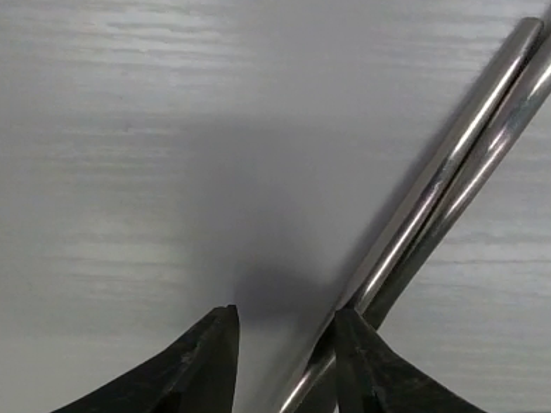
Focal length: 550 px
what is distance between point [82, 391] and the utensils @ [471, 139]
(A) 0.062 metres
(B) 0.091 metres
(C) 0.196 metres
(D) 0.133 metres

D

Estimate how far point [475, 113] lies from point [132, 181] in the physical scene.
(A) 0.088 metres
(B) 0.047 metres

A

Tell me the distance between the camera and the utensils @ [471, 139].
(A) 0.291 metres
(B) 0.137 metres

B

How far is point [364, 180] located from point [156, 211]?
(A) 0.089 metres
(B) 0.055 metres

B

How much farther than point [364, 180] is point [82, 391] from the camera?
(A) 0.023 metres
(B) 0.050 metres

A

